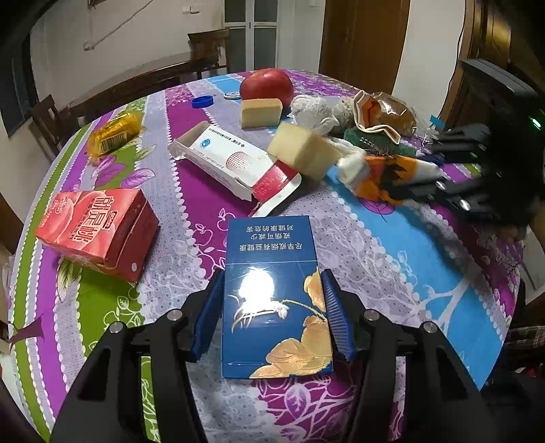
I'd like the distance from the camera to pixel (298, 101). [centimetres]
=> 20.3 centimetres
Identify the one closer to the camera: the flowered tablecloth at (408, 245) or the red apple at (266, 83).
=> the flowered tablecloth
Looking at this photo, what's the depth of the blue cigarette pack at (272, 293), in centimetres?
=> 10.9 centimetres
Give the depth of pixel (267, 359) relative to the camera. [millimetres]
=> 87 millimetres
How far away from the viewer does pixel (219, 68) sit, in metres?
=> 1.742 metres
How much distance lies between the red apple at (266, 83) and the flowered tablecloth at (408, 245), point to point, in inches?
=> 10.3 inches
